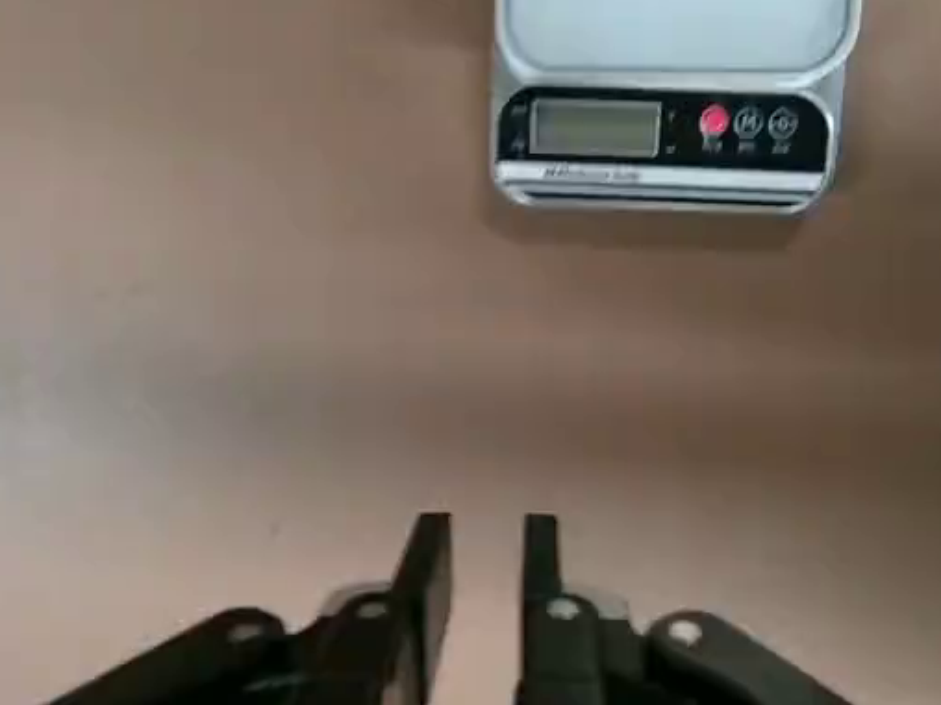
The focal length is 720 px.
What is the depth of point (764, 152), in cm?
30.8
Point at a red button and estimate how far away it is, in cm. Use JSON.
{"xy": [715, 119], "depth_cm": 30.6}
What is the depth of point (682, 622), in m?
0.106
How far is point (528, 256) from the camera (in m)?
0.341
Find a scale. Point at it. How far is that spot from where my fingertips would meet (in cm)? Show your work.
Where the fingertips would meet: pixel (489, 552), depth: about 15.6 cm
Scale: pixel (678, 2), depth: about 28.5 cm
Forward = object depth - fingertip depth = 28.5 - 15.6 = 12.9 cm
Right of the fingertips: about 6.9 cm
Down from the fingertips: about -17.7 cm
Total distance = sqrt(forward^2 + right^2 + down^2) = sqrt(12.9^2 + 6.9^2 + (-17.7)^2) = 23.0 cm
